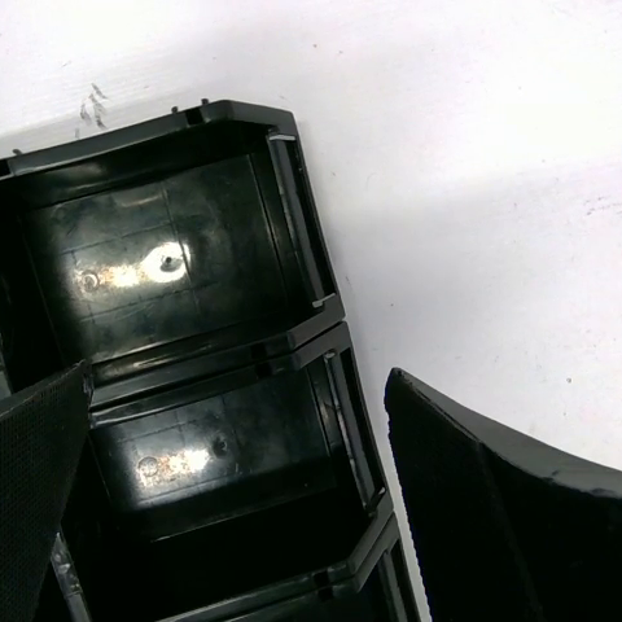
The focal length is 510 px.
tool tip to the black tray located at [158, 242] along axis - 146 mm
side offset the black tray located at [158, 242] - left 55 mm
